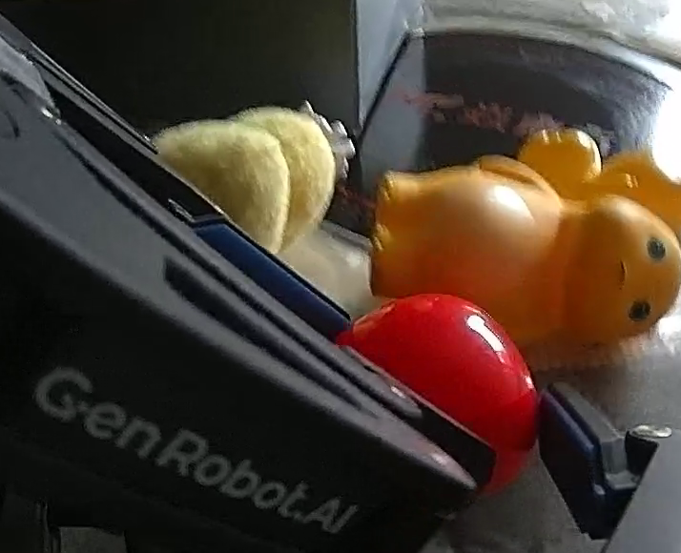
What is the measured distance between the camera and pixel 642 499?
7.8 cm

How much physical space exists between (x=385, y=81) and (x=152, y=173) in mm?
252

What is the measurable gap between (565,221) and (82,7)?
23.6 cm

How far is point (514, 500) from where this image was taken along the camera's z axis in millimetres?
174

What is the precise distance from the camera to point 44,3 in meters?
0.299

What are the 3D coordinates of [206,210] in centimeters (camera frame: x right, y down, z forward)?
(-2.8, -1.3, 14.5)

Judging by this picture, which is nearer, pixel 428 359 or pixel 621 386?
pixel 428 359

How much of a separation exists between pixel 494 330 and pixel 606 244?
6.3cm

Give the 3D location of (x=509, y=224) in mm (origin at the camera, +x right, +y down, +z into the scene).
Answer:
(47, -14, 194)

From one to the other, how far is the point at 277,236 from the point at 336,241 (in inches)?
2.32

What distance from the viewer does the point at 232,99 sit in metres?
0.316

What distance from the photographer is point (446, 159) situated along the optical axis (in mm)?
305

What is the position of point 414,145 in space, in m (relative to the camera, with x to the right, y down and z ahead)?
(0.033, -0.059, 0.316)

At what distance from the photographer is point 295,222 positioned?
0.744 ft

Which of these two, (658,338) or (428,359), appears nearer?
(428,359)

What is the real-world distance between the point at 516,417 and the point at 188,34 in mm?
233

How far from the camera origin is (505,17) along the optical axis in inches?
17.20

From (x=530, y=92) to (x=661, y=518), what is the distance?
316 mm

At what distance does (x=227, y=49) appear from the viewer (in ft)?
0.974

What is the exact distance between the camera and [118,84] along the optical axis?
0.325 metres
